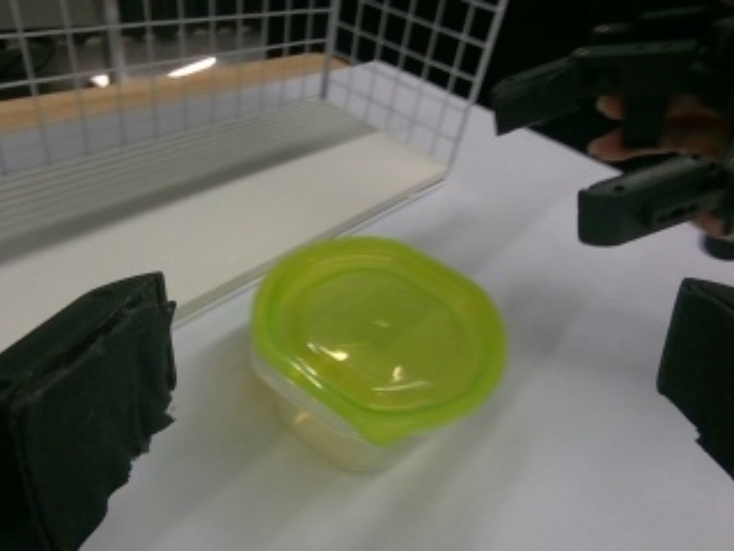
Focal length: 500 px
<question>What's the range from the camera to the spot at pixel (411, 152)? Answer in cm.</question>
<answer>43.5 cm</answer>
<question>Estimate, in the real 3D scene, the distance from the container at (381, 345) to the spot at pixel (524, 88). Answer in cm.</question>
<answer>12.8 cm</answer>
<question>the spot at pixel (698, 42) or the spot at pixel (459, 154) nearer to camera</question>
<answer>the spot at pixel (698, 42)</answer>
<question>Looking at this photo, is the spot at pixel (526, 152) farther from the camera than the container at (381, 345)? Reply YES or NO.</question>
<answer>YES</answer>
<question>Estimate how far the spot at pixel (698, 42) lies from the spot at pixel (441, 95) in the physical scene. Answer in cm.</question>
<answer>41.0 cm</answer>
